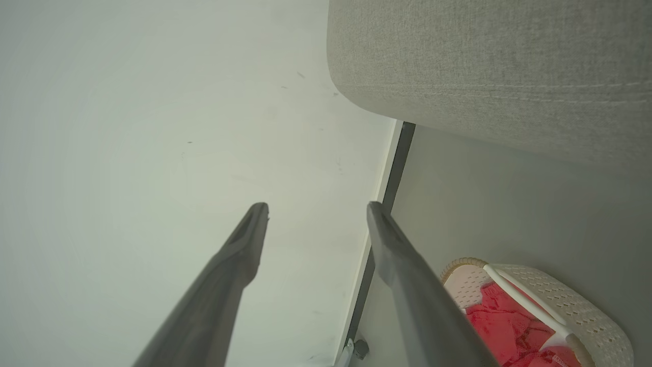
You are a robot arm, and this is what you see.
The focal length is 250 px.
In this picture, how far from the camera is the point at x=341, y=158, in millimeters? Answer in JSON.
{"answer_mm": 700}
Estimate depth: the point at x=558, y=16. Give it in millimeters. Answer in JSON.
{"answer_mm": 107}
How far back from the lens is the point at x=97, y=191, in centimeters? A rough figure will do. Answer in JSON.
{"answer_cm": 58}
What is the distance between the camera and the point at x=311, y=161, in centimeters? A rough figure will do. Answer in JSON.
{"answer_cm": 68}
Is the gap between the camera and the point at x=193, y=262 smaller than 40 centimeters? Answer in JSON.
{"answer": false}
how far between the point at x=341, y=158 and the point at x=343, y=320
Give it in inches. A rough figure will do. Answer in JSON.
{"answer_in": 27}
